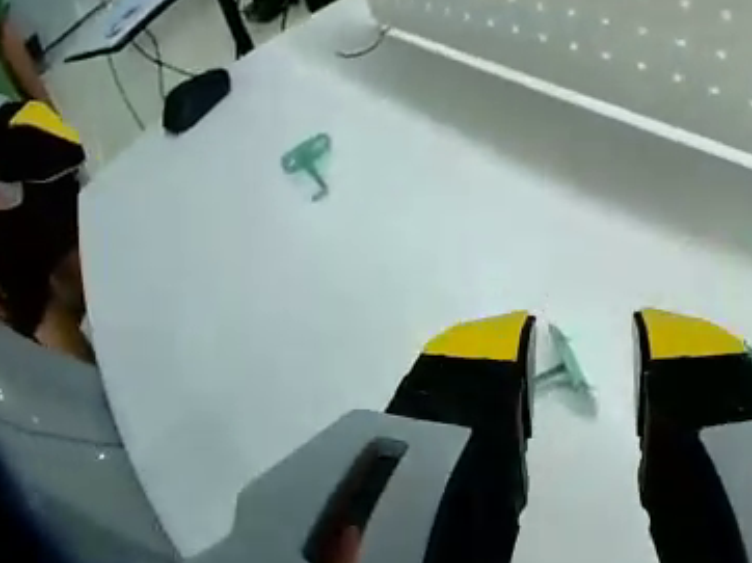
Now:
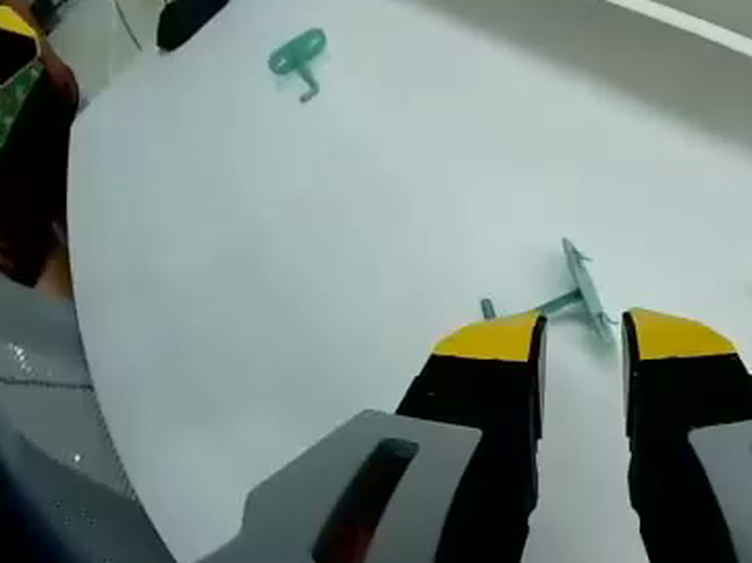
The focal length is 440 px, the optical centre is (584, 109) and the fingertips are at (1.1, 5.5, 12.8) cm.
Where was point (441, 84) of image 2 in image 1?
[437, 189]
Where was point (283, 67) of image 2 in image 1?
[293, 167]
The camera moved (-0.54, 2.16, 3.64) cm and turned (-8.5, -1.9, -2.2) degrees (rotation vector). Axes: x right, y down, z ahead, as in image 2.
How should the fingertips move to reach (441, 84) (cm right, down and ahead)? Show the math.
Match in image 1: (437, 189)
Lens distortion: too large to triangulate
Estimated depth ≈ 23.5 cm
Right of the camera ≈ -7.9 cm
Down from the camera ≈ -1.4 cm
Offset = (right, down, depth) - fingertips = (-7.9, -1.4, 23.5) - (1.1, 5.5, 12.8) = (-9.0, -6.9, 10.7) cm
Is that point where the fingertips would close? no
